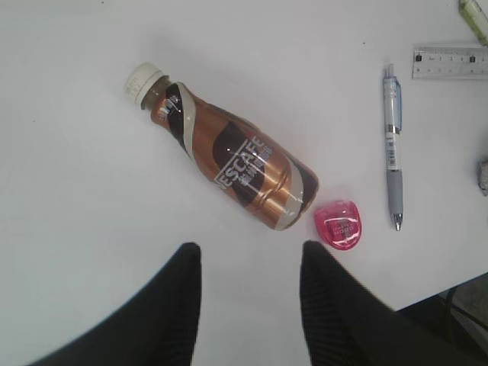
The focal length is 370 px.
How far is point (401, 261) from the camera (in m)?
0.35
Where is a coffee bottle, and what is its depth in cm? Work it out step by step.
Position in the image: (246, 164)
Edges: (131, 75), (304, 210)
Size in the image = sqrt((304 - 131)^2 + (210 - 75)^2) = 219 px
Real size: about 16.3 cm
Distance = focal length * real size / size in the image = 370 * 16.3 / 219 = 27.5 cm
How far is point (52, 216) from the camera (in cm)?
31.5
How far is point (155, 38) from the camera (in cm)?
32.0
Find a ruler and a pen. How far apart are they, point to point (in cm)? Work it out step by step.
Ruler: at (435, 62), depth: about 34.6 cm
Pen: at (392, 91), depth: about 33.5 cm
Gap across the image: about 5.1 cm
Depth gap = 34.6 - 33.5 = 1.1 cm
Distance = sqrt(gap across the image^2 + depth gap^2) = sqrt(5.1^2 + 1.1^2) = 5.2 cm
